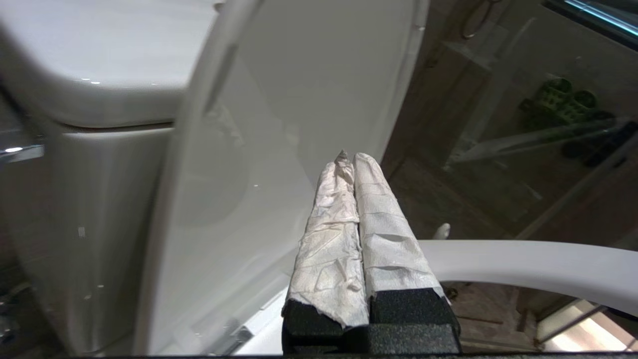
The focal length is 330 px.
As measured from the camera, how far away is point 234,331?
401 mm

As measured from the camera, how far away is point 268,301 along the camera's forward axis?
1.455 feet

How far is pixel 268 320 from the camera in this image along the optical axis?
424 millimetres

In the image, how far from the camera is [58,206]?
200 millimetres

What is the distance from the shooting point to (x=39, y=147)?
0.18m

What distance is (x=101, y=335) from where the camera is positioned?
0.986 ft

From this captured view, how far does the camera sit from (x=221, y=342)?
386mm
